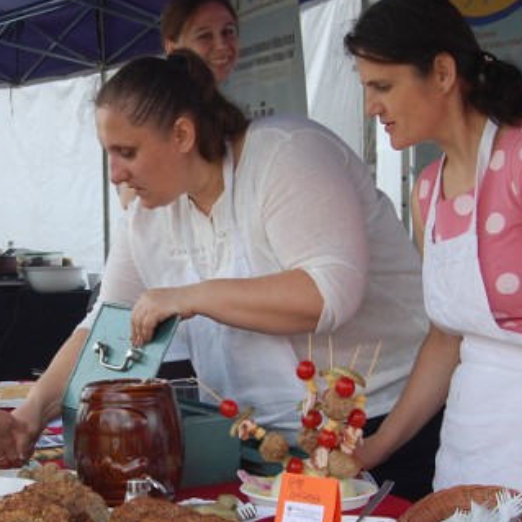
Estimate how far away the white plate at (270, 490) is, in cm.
206.7
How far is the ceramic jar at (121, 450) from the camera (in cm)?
204.7
